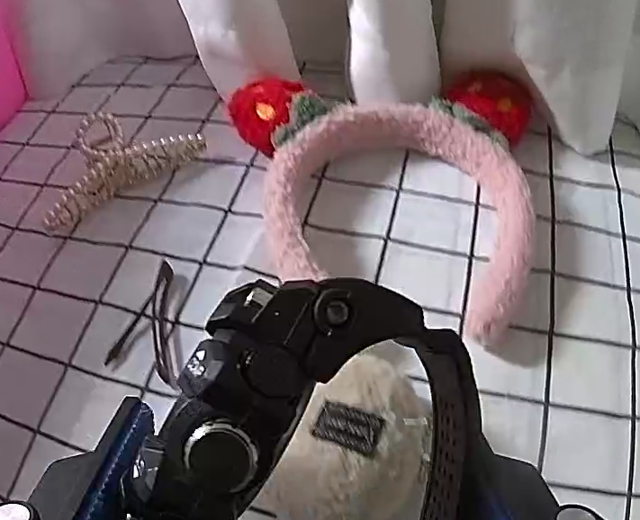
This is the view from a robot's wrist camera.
Query: Depth to the spot at pixel x=166, y=31, please. No need to be exact.
Result: about 43 cm
Query: Does the spot at pixel x=441, y=502 fall at a range of less than 7 cm from the camera?
Result: no
Query: Work out how far the pink headband near x=505, y=216 is from the camera's viewpoint. No need to be exact.
Result: about 29 cm
Query: Estimate depth: the spot at pixel x=285, y=472. No need to be exact.
Result: about 20 cm
Query: What's the z-distance of the spot at pixel x=130, y=70 from the camera? No need to be exact.
Result: about 44 cm
Query: Measure how far the pink headband near x=505, y=216 and the spot at pixel x=130, y=70 are from each other. No need to be exact.
Result: about 33 cm
Query: How far is the spot at pixel x=166, y=31 located from the spot at pixel x=123, y=116? No need to be exact.
Result: about 9 cm
Query: From this vantage point, how far off is the spot at pixel x=9, y=383? No need to be exact.
Result: about 26 cm
